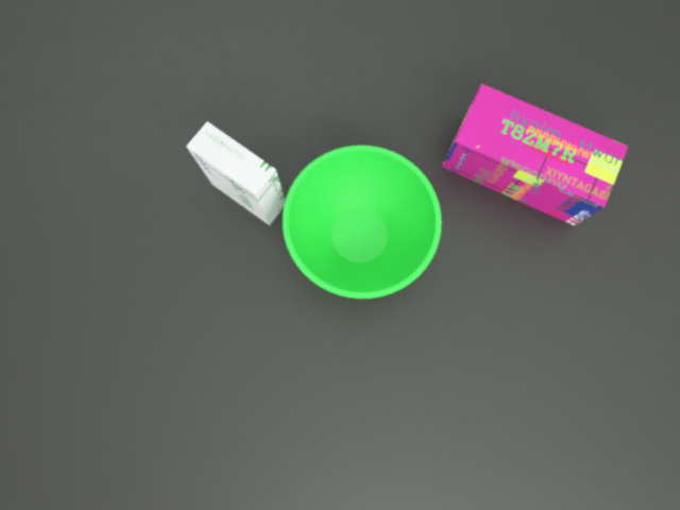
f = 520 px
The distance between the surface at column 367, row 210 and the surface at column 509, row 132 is 12 centimeters.
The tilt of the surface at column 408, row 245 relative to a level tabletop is 50°.
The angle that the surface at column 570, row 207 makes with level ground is 90°.
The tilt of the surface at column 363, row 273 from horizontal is 46°.
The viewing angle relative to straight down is 12°.
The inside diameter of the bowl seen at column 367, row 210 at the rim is 10 centimeters.
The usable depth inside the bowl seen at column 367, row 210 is 4 centimeters.
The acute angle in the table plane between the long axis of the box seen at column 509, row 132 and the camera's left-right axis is 26°.
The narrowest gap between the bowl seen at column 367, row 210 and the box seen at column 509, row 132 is 3 centimeters.
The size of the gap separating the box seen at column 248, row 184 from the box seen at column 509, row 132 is 12 centimeters.
